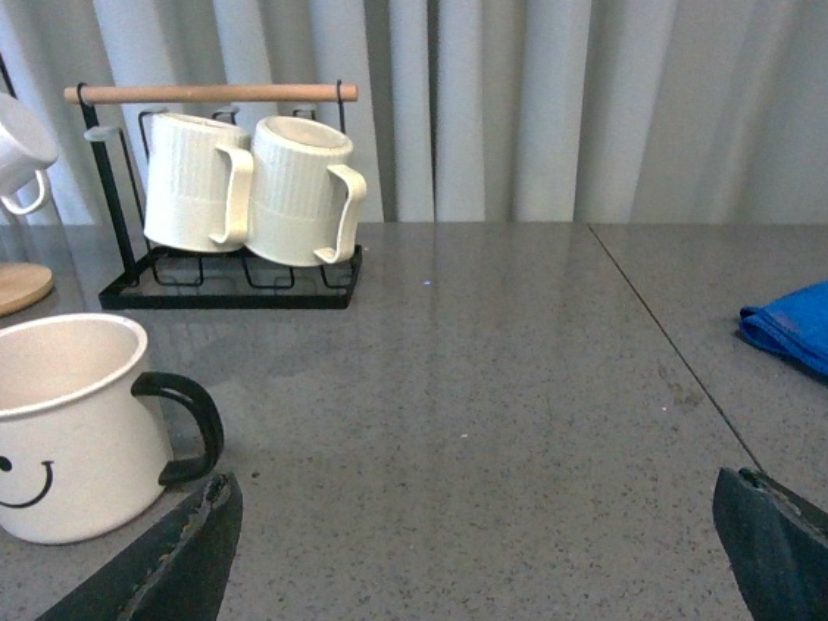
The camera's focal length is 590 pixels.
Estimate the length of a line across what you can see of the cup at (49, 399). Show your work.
Physical size ≈ 11.9 cm
Opposite edges: (32, 320), (80, 540)
Size in pixels = √((80 − 32)² + (540 − 320)²) = 225 px
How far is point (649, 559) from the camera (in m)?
0.280
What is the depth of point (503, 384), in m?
0.415
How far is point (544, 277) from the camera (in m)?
0.585
